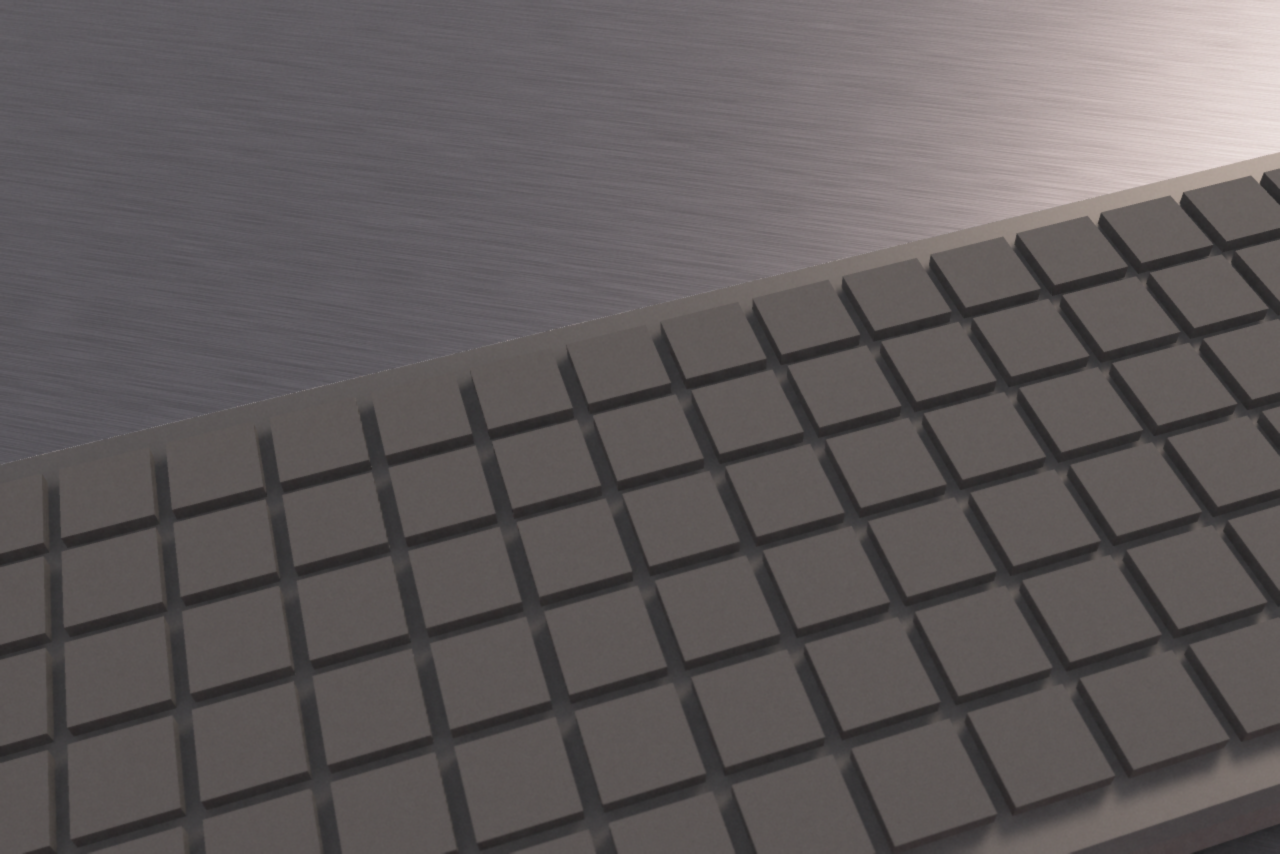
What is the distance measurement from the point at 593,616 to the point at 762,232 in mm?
117

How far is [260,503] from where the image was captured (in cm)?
23.6

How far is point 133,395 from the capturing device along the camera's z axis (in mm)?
277

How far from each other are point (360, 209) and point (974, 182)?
14.2cm

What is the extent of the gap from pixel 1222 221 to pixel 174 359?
218 mm

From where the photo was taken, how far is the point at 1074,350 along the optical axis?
25.2cm

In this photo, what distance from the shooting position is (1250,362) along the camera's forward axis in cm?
24.9

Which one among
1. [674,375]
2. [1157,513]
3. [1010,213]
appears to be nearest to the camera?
[1157,513]

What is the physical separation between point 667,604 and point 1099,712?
0.225 feet

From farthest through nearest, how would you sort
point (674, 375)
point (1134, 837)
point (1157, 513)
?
point (674, 375) > point (1157, 513) > point (1134, 837)

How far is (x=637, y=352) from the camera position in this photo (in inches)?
10.08

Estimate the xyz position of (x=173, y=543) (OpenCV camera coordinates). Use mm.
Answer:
(-82, 20, 235)

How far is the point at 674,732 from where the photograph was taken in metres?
0.205

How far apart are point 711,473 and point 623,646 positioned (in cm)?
4.0

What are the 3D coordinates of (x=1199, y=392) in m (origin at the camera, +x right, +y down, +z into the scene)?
(0.102, -0.006, 0.244)

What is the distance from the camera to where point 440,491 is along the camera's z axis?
23.6 centimetres

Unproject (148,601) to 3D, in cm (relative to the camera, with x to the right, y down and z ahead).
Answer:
(-8.2, 2.9, 22.4)

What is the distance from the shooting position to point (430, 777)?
0.661ft

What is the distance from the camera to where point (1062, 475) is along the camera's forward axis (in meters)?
0.237

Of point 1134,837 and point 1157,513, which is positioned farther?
point 1157,513

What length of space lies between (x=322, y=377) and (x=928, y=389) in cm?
12.3

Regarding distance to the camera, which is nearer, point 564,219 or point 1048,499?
point 1048,499
